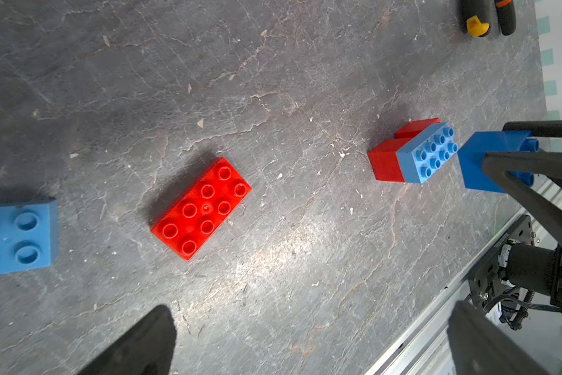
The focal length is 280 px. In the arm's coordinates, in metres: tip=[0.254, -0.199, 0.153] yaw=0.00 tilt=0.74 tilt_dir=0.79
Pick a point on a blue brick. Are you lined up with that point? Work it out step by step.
Blue brick: at (7, 232)
Spot straight below the gripper: (207, 240)
Error right in the picture ≈ -0.103 m
Error up in the picture ≈ 0.020 m
Picture right, in the arm's axes = (cos(yaw), sin(yaw)) = (cos(0.00), sin(0.00)) = (1.000, 0.000)
Picture up, in the arm's axes = (-sin(yaw), cos(yaw)) = (0.000, 1.000)
Move = error right × picture right + error up × picture up = -0.103 × (1.000, 0.000) + 0.020 × (0.000, 1.000) = (-0.103, 0.020) m
Goal = tip + move = (0.254, -0.199) + (-0.103, 0.020) = (0.151, -0.179) m
Distance to move = √((-0.103)² + 0.020²) = 0.105 m
Lined up (within 0.02 m)? 0.105 ≥ 0.02, so no
